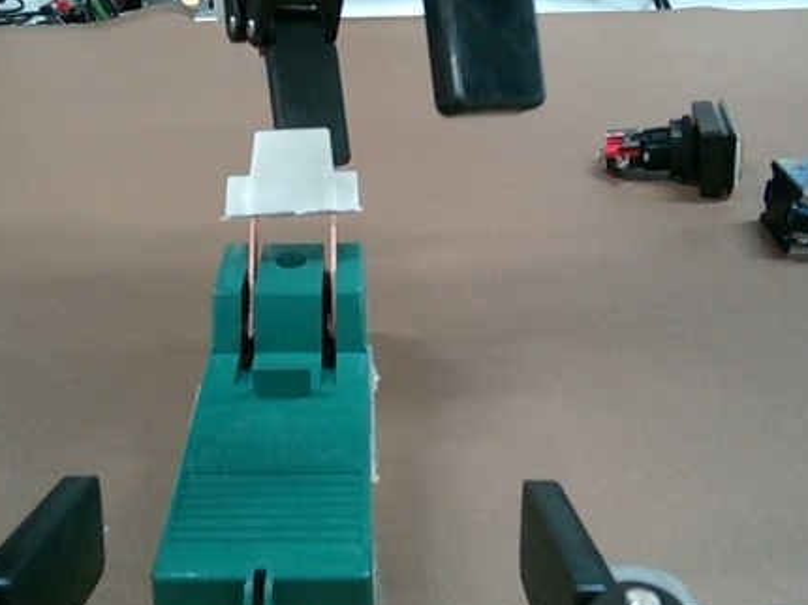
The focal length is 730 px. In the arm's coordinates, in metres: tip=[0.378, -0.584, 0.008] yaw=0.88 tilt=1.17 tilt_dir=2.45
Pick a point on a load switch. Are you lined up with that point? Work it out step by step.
Load switch: pixel (279, 485)
Spot straight below the gripper: (311, 522)
Offset right in the picture ≈ -0.007 m
Offset up in the picture ≈ -0.001 m
Picture right, in the arm's axes = (cos(yaw), sin(yaw)) = (cos(0.88), sin(0.88)) = (0.637, 0.771)
Picture up, in the arm's axes = (-sin(yaw), cos(yaw)) = (-0.771, 0.637)
Move = offset right * picture right + offset up * picture up = -0.007 * (0.637, 0.771) + (-0.001) * (-0.771, 0.637) = (-0.004, -0.006) m
Target = tip + move = (0.378, -0.584) + (-0.004, -0.006) = (0.374, -0.590) m
Distance to move = sqrt((-0.004)^2 + (-0.006)^2) = 0.007 m
Lined up (within 0.02 m)? 0.007 < 0.02, so yes
